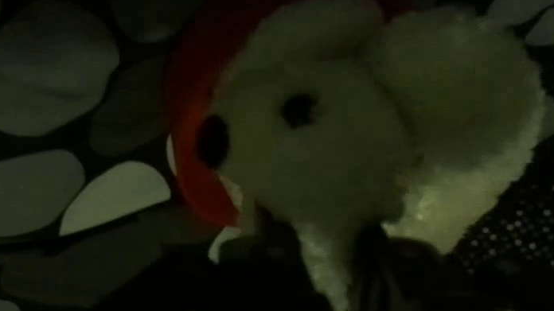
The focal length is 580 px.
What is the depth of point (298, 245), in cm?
13.4
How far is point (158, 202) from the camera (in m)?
0.29
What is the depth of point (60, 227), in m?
0.28
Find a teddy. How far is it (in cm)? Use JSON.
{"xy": [366, 118], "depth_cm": 14.4}
